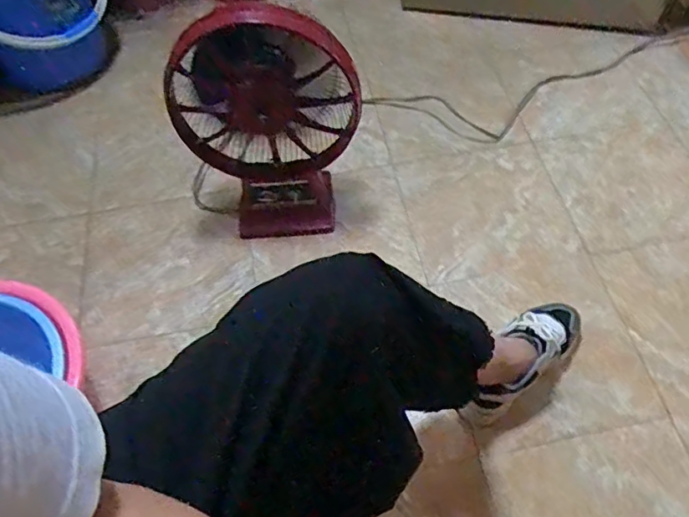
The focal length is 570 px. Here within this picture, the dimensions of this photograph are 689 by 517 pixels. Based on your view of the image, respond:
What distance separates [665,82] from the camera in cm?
119.0

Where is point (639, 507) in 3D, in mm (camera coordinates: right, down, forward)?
(410, 346, 773)

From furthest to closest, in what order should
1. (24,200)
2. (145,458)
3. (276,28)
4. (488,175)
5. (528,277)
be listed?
(24,200) → (488,175) → (528,277) → (276,28) → (145,458)

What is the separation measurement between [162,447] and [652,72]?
3.974ft

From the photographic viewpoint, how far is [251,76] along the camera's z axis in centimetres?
88.0

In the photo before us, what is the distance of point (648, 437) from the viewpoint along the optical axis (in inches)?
32.13

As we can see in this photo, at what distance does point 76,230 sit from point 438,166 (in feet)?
2.408

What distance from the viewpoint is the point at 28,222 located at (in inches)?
47.12

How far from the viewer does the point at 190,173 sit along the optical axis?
46.19 inches

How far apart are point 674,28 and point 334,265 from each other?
3.929 ft

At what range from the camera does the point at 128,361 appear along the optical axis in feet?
3.245

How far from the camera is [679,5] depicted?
1.271 meters

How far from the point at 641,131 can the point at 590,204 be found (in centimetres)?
22.9

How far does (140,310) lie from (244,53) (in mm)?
485

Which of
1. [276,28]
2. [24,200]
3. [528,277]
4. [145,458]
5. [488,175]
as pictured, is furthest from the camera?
[24,200]

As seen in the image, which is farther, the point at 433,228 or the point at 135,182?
the point at 135,182

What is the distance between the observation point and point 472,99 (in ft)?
4.208

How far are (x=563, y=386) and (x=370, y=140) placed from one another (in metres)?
0.598

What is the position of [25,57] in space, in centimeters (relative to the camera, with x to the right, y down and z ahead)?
(-69.5, -44.0, 129.3)

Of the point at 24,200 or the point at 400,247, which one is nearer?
the point at 400,247

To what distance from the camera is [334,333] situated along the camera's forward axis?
0.535m

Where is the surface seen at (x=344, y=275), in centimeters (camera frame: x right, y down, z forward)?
(0.0, 1.6, 53.8)

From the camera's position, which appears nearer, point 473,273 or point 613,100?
point 473,273
